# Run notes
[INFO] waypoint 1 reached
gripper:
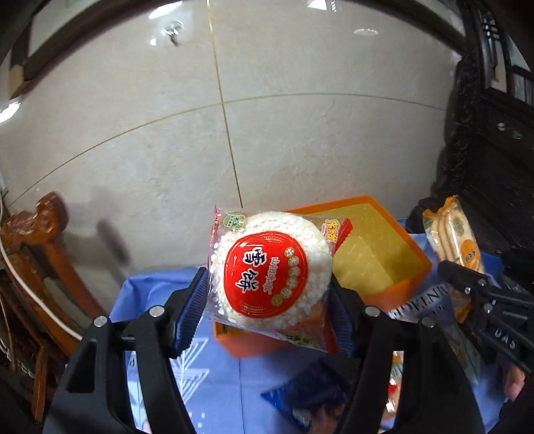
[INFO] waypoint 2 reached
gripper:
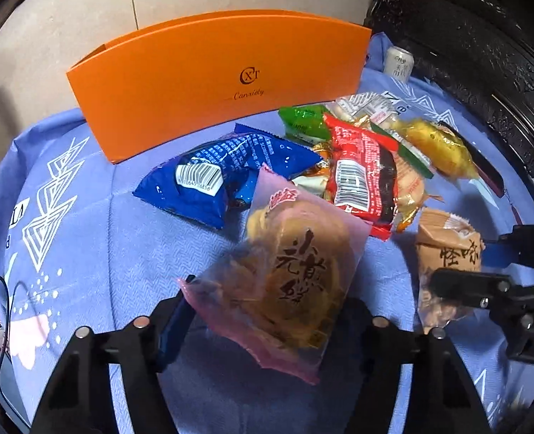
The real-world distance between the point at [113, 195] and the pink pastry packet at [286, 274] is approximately seventeen centimetres.
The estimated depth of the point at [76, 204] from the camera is fifteen centimetres.
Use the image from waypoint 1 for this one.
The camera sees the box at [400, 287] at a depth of twenty-three centimetres.
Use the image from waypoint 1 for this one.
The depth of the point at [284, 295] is nine centimetres.
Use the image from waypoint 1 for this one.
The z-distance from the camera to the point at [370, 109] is thirty centimetres.
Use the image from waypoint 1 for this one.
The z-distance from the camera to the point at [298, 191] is thirty-eight centimetres.
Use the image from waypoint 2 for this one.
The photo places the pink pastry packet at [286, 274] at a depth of nine centimetres.
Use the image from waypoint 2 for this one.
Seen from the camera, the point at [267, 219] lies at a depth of ten centimetres.
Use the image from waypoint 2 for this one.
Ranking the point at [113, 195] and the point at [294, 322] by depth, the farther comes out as the point at [113, 195].
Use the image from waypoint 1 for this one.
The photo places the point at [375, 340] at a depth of five centimetres.
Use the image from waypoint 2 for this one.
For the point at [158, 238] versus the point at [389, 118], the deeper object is the point at [389, 118].
